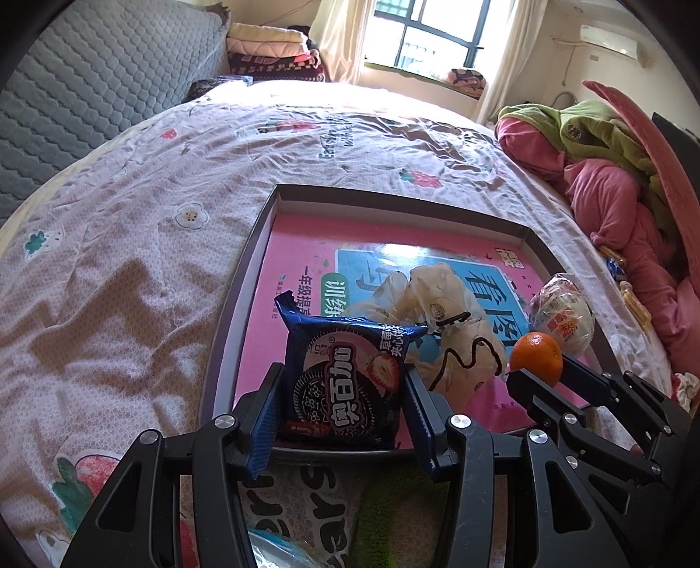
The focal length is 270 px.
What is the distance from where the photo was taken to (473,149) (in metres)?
0.572

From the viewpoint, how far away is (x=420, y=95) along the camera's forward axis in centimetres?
204.1

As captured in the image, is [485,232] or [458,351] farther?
[485,232]

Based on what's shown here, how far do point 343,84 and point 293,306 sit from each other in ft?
4.636

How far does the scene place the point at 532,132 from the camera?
2.024 ft

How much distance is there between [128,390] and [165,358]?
0.113ft

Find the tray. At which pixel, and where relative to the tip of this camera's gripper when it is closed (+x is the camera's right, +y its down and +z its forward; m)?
[232,306], offset (-0.064, -0.031, 0.013)

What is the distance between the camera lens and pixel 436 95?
6.662ft

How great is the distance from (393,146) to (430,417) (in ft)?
1.595

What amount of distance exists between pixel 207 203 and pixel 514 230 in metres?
0.342

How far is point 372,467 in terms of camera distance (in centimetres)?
11.5

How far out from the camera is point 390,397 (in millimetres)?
105

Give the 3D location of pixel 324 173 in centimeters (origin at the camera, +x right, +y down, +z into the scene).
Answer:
(-2.7, -16.3, 32.3)

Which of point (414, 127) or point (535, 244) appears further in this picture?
point (414, 127)

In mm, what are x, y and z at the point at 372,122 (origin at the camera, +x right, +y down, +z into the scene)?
(63, -411, 527)

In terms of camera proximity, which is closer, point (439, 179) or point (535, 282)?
point (535, 282)

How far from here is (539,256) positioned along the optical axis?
25.5 cm

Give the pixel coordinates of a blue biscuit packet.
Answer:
[346, 385]

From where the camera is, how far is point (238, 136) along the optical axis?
359 mm
